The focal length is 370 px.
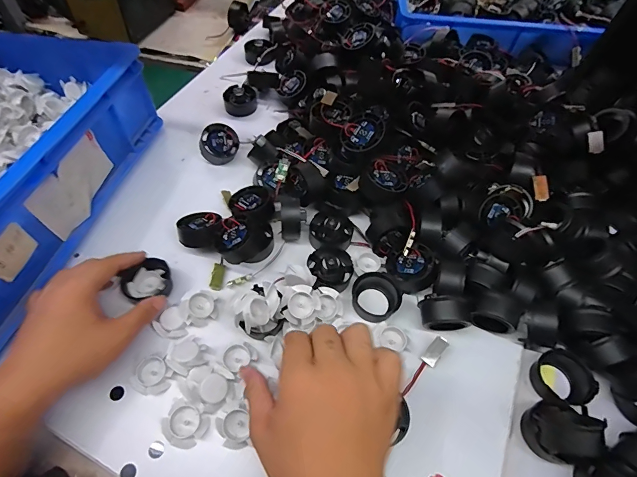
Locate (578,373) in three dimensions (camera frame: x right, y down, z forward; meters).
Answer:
(0.265, 0.138, 0.399)

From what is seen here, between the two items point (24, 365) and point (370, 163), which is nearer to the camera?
point (24, 365)

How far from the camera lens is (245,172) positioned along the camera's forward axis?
0.53 m

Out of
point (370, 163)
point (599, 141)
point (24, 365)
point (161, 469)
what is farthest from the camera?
point (599, 141)

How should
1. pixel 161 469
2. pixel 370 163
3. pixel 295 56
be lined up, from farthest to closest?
pixel 295 56
pixel 370 163
pixel 161 469

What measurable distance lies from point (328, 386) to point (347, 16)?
615 millimetres

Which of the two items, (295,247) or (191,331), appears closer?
(191,331)

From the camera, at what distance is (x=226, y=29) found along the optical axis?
79.1cm

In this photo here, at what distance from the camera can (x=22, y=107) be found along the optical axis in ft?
1.53

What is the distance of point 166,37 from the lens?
771 mm

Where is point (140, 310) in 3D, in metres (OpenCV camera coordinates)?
(-0.179, 0.072, 0.366)

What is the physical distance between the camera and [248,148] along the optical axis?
538mm

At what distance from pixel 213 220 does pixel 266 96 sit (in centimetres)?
28.6

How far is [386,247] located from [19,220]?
39.7 centimetres

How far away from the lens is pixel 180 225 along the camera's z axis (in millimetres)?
428

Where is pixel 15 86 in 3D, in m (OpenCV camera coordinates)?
(-0.421, -0.212, 0.495)

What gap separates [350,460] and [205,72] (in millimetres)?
641

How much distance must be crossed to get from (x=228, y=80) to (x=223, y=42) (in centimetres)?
18.7

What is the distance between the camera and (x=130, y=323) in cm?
34.9

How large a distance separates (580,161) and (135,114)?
0.61 meters

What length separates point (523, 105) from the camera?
1.704ft

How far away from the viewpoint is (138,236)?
44.8 centimetres

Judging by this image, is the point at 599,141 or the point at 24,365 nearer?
the point at 24,365
